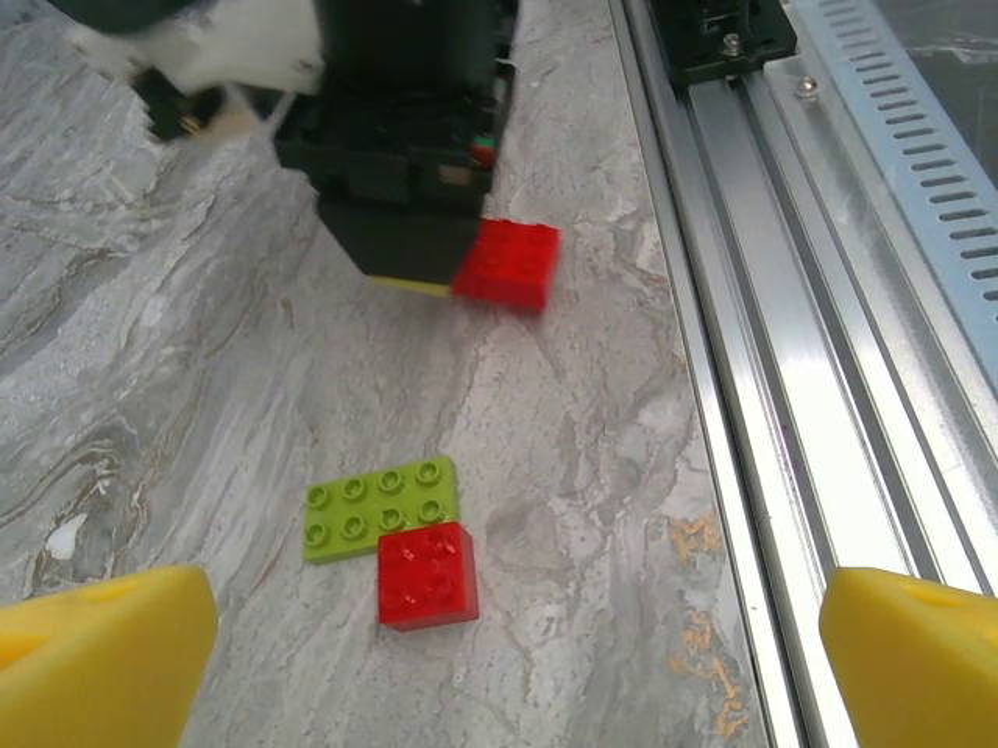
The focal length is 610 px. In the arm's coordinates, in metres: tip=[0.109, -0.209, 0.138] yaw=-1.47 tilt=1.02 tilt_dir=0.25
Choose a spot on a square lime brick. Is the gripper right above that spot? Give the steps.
Square lime brick: at (354, 510)
Where the gripper would land: (612, 682)
Gap right in the picture ~ -0.096 m
Gap up in the picture ~ 0.063 m
Picture right, in the arm's axes = (cos(yaw), sin(yaw)) = (cos(-1.47), sin(-1.47)) = (0.101, -0.995)
Picture up, in the arm's axes = (-sin(yaw), cos(yaw)) = (0.995, 0.101)
Move = gap right * picture right + gap up * picture up = -0.096 * (0.101, -0.995) + 0.063 * (0.995, 0.101) = (0.053, 0.102) m
New position = tip + move = (0.109, -0.209) + (0.053, 0.102) = (0.162, -0.107) m
Length of the move = sqrt(0.053**2 + 0.102**2) = 0.115 m
Lined up (within 0.02 m)? 0.115 >= 0.02, so no
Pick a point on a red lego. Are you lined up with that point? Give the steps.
Red lego: at (428, 588)
Where the gripper would land: (612, 682)
Gap right in the picture ~ -0.059 m
Gap up in the picture ~ 0.029 m
Picture right, in the arm's axes = (cos(yaw), sin(yaw)) = (cos(-1.47), sin(-1.47)) = (0.101, -0.995)
Picture up, in the arm's axes = (-sin(yaw), cos(yaw)) = (0.995, 0.101)
Move = gap right * picture right + gap up * picture up = -0.059 * (0.101, -0.995) + 0.029 * (0.995, 0.101) = (0.023, 0.062) m
New position = tip + move = (0.109, -0.209) + (0.023, 0.062) = (0.132, -0.147) m
Length of the move = sqrt(0.023**2 + 0.062**2) = 0.066 m
Lined up (within 0.02 m)? 0.066 >= 0.02, so no
